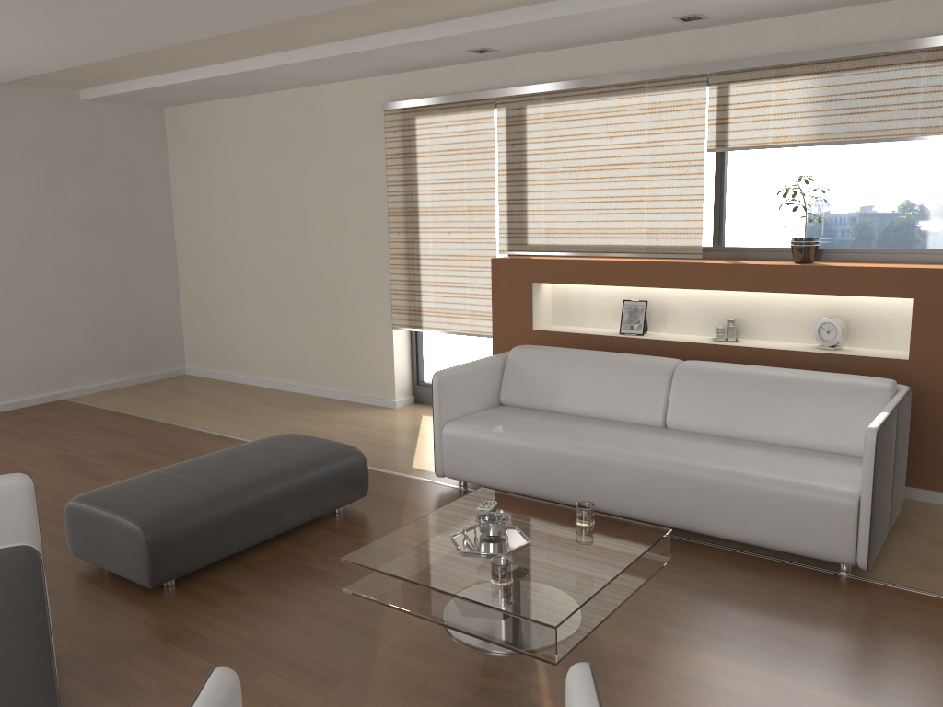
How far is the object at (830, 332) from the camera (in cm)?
451.4
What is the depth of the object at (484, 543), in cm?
309.5
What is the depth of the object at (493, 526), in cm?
314.8
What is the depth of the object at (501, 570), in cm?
275.2
